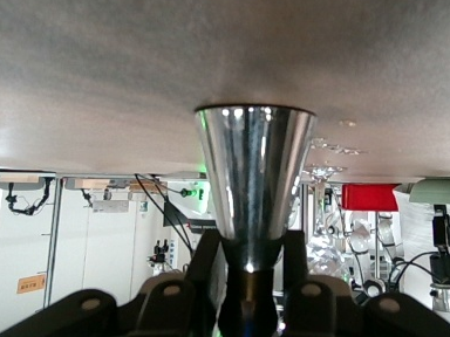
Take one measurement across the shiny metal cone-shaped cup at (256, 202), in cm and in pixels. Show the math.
True span ≈ 4.9 cm
Opposite edges: (256, 105), (256, 270)
Span in the image = 270 − 105 = 165 px
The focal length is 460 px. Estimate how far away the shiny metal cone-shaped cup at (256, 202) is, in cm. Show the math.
Depth = focal length × true span / span in the image = 460 × 4.9 / 165 = 13.7 cm
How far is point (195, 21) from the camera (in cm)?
7.1
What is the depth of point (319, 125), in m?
0.168
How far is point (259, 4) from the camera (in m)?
0.064
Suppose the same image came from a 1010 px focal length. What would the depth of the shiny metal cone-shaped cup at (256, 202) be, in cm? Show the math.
Depth = focal length × true span / span in the image = 1010 × 4.9 / 165 = 30.0 cm
